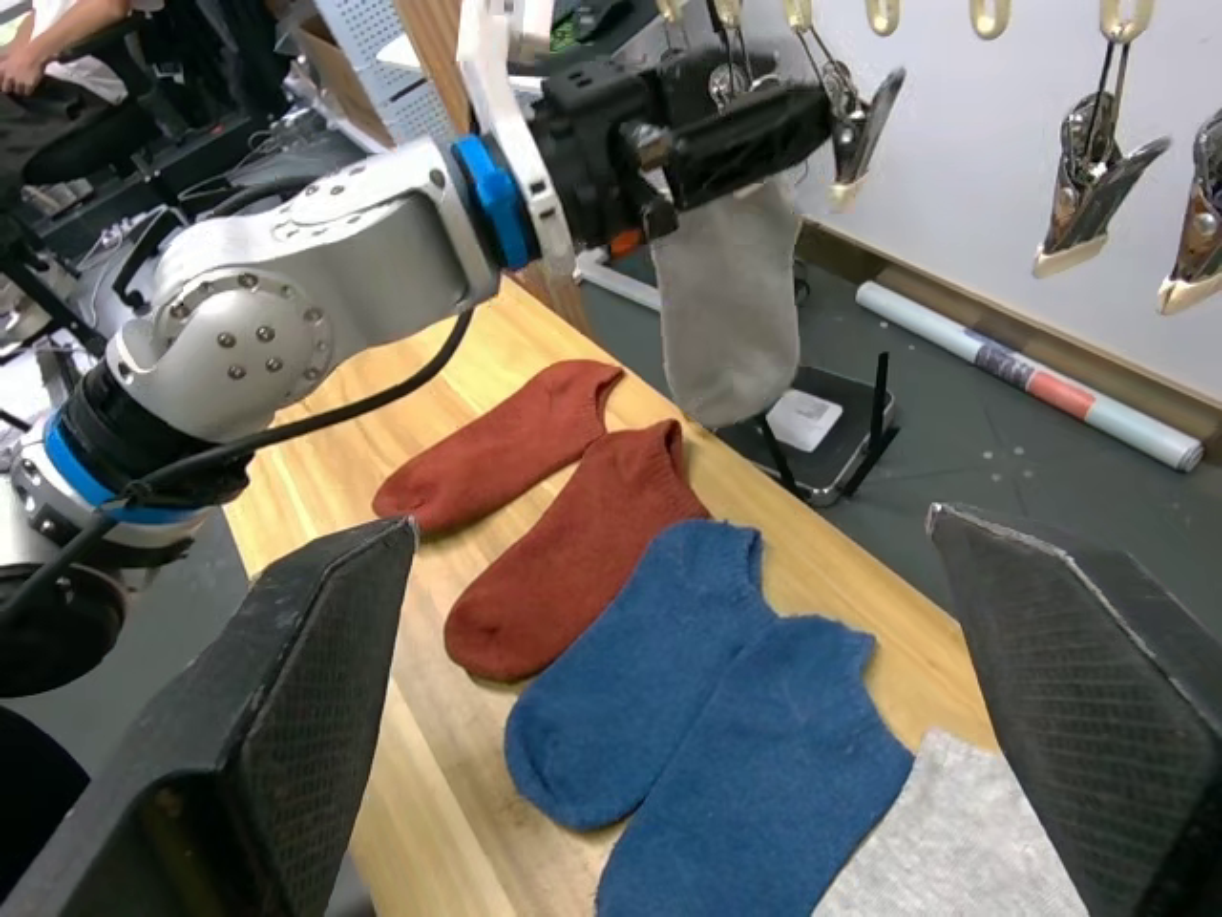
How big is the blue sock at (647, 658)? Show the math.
Physical span ≈ 17.1 cm
Opposite edges: (538, 806), (743, 529)
Span in the image = √((743 − 538)² + (806 − 529)²) = 345 px
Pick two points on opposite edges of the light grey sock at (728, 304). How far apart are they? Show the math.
Physical span ≈ 6.9 cm
Opposite edges: (662, 312), (793, 297)
Span in the image = √((793 − 662)² + (312 − 297)²) = 132 px
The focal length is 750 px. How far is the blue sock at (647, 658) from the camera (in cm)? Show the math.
Distance = focal length × physical span ÷ span in the image = 750 × 17.1 ÷ 345 = 37.2 cm
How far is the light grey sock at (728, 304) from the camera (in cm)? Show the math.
Distance = focal length × physical span ÷ span in the image = 750 × 6.9 ÷ 132 = 39.2 cm
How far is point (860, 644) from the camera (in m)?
0.345
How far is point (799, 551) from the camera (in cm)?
39.7
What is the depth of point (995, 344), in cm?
111.2
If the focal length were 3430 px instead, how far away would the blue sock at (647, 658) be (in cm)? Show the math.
Distance = focal length × physical span ÷ span in the image = 3430 × 17.1 ÷ 345 = 170.0 cm
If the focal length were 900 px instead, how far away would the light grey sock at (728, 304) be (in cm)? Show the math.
Distance = focal length × physical span ÷ span in the image = 900 × 6.9 ÷ 132 = 47.0 cm
